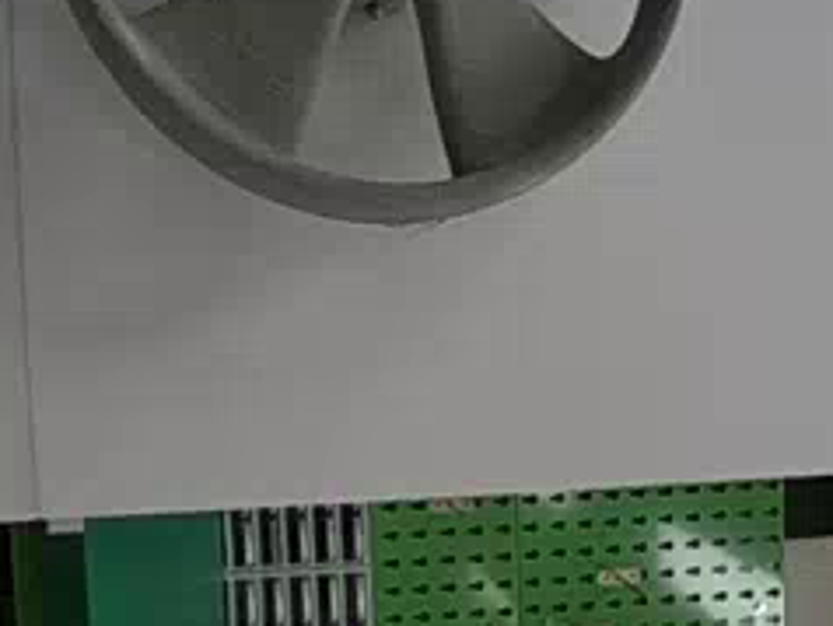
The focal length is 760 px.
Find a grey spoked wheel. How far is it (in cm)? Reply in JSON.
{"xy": [215, 61], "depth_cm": 31.8}
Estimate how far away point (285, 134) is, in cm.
32.5
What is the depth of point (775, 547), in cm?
133.9
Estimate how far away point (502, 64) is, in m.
0.348
